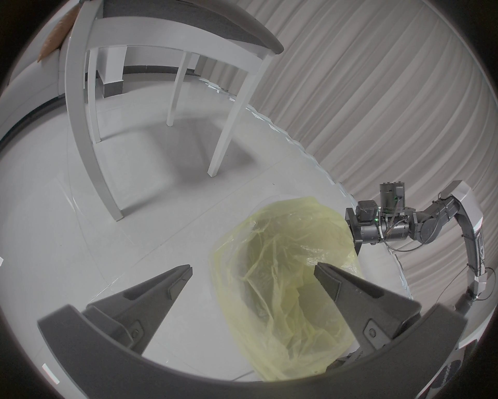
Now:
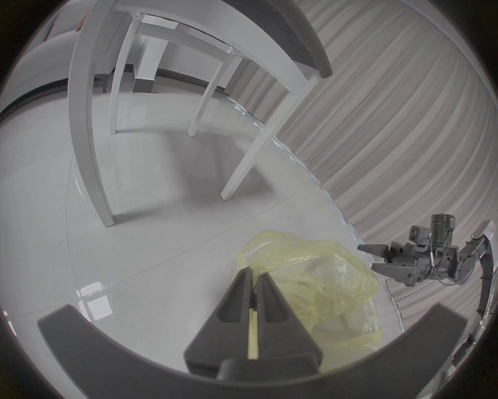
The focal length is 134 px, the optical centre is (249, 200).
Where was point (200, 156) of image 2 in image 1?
[182, 143]
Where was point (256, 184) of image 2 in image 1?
[239, 158]
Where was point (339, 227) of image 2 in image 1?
[326, 187]
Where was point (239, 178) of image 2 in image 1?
[220, 154]
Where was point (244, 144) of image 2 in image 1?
[223, 122]
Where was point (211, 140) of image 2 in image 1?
[190, 125]
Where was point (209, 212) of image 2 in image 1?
[200, 189]
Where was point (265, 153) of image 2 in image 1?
[245, 127]
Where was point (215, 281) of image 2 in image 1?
[216, 244]
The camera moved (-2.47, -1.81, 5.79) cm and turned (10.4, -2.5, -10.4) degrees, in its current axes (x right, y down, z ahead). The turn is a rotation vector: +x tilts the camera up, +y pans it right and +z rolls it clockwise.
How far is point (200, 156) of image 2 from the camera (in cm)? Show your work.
In image 1: (182, 143)
Lens distortion: too large to triangulate
Depth by eye: about 51.2 cm
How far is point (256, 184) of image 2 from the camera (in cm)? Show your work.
In image 1: (239, 158)
Lens distortion: small
Corrected for the turn = (239, 158) rotated by (-10.4, 2.5, 10.4) degrees = (250, 183)
Disparity in x = 250 - 256 = -6 px, too small to triangulate
Depth by eye: about 60.8 cm
